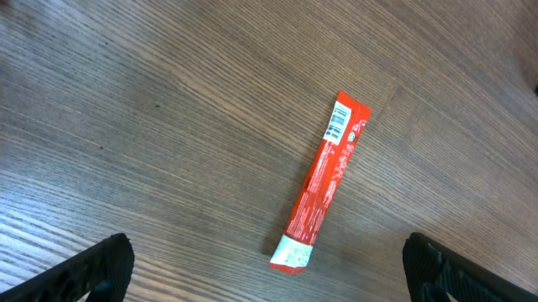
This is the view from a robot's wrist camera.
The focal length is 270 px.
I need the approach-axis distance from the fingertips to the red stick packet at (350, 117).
14.8 cm.

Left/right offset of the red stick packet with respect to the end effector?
6.7 cm to the right.

